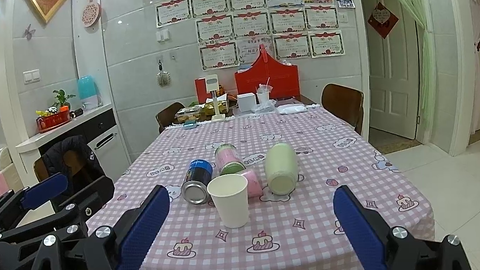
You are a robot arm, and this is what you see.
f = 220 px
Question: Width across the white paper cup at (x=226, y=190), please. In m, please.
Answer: Approx. 0.060 m

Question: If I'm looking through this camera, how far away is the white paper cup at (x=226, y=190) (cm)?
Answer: Approx. 37.2 cm

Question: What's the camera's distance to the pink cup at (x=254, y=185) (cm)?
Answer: Approx. 44.3 cm

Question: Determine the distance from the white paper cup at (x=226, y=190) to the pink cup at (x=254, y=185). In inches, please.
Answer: Approx. 3.4 in

